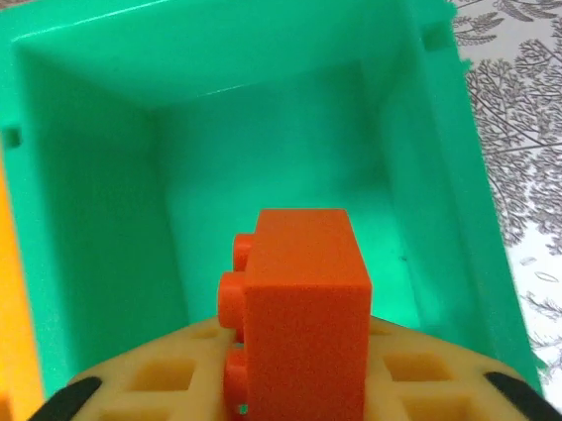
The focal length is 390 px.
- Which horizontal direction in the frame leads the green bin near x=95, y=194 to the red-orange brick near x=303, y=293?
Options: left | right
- right
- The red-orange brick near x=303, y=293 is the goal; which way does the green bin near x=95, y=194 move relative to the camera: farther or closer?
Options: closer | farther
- closer
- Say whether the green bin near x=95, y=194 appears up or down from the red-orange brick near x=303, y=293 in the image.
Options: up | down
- up
